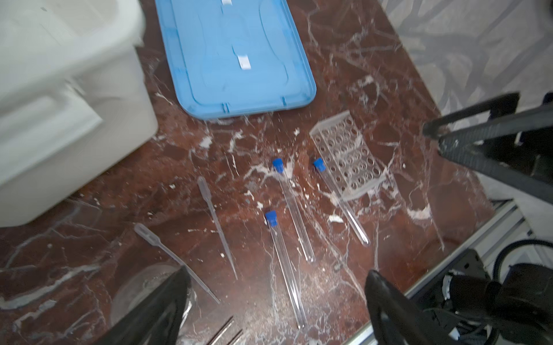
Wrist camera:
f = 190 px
As a shutter curtain closes across the frame starting from the right, which is hidden last, the plastic pipette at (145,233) or the blue lid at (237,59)?
the plastic pipette
If the image is read out row by row starting from the top, is the blue lid reached before the plastic pipette?
yes
If this photo were rotated 90 degrees clockwise, would the plastic pipette end up nearer the top or bottom?
top
Coming at the blue lid from the side opposite the gripper: is that from the left or right in the image?
left
Which of the plastic pipette or the blue lid would a wiper moving upward from the image's bottom border reach sooner?
the plastic pipette
